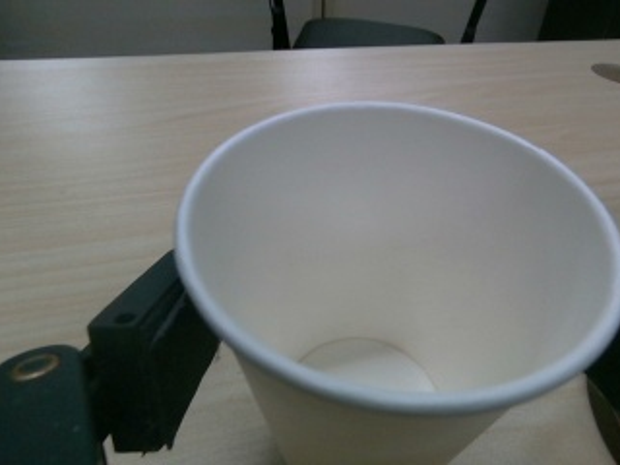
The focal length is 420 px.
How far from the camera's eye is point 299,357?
0.465 feet

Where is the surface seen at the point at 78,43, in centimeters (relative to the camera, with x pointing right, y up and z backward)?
(-67.0, 55.1, -128.2)

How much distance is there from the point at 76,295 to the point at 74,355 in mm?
127

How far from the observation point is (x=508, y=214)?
0.289 ft

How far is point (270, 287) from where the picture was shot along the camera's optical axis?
103 millimetres

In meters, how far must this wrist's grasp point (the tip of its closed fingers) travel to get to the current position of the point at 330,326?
0.04

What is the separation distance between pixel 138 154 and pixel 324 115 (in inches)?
7.41

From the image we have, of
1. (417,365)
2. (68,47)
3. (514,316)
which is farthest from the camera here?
(68,47)

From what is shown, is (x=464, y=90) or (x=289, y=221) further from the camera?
(x=464, y=90)

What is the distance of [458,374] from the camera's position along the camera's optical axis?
0.11m

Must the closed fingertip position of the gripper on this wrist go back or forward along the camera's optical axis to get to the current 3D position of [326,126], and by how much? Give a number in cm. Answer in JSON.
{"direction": "back", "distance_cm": 1.9}

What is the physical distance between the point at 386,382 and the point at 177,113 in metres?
0.23

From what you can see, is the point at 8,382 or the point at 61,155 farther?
the point at 61,155

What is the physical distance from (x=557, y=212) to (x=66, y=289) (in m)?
0.18

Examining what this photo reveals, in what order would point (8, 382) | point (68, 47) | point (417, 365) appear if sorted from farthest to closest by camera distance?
point (68, 47), point (417, 365), point (8, 382)

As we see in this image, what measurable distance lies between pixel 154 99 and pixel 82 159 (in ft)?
0.25

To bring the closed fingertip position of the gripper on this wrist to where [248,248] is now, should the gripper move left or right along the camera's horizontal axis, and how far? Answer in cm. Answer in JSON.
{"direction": "left", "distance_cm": 3.3}

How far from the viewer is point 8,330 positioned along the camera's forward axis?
0.539ft

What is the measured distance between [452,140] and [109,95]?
0.920 ft

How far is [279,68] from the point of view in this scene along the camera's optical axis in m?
0.35

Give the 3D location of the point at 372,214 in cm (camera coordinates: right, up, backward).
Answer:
(1.6, 0.5, -10.8)

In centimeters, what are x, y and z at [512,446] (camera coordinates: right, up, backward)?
(6.6, -6.9, -13.0)

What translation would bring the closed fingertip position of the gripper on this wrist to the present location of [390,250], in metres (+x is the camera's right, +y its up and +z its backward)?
(0.003, 0.002, -0.003)

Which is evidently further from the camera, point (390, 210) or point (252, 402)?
point (252, 402)

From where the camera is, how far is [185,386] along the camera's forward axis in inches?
3.04

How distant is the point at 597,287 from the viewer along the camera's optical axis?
2.48 inches

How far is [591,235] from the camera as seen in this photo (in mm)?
69
